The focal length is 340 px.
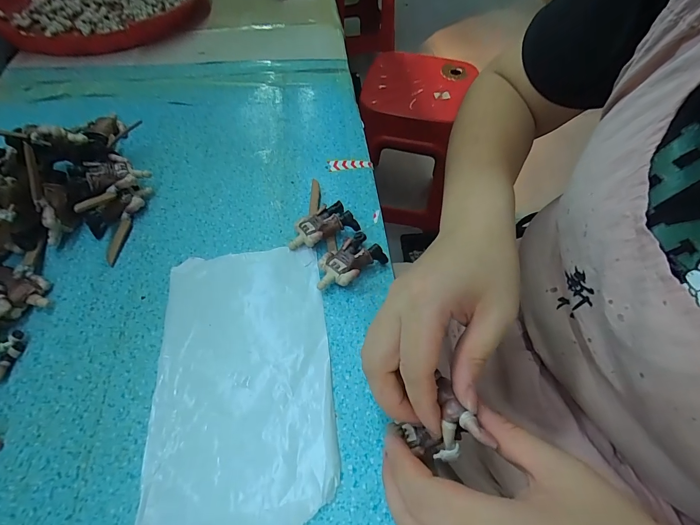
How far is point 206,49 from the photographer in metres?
0.488

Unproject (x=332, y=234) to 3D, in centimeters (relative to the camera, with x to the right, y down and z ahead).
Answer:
(-1.6, -2.4, 29.6)

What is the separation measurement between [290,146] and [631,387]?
0.344 metres

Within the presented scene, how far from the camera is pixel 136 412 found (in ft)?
0.733

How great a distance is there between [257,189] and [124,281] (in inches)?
5.46

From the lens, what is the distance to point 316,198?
323 mm

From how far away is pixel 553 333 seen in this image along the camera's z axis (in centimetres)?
27.0

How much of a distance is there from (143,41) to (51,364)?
1.364 feet

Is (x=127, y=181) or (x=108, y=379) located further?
(x=127, y=181)

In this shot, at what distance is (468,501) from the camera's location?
0.486 feet

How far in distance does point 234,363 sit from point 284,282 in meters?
0.072

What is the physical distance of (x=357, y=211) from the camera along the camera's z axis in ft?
1.062

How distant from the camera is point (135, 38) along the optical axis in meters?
0.433

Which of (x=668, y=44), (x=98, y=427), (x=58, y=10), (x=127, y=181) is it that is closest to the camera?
(x=668, y=44)

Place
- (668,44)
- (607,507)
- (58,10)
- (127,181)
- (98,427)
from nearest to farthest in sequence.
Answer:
1. (607,507)
2. (668,44)
3. (98,427)
4. (127,181)
5. (58,10)

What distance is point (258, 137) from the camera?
369 millimetres

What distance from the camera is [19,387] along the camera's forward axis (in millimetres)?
228

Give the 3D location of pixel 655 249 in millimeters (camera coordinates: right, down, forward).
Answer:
(160, -7, 178)

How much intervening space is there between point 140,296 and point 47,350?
6.7 cm

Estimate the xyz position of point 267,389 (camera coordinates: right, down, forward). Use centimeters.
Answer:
(-5.7, 8.7, 23.5)

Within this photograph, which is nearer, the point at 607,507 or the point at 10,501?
the point at 607,507

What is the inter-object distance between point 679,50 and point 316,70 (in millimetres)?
366

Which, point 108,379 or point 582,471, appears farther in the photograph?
point 108,379
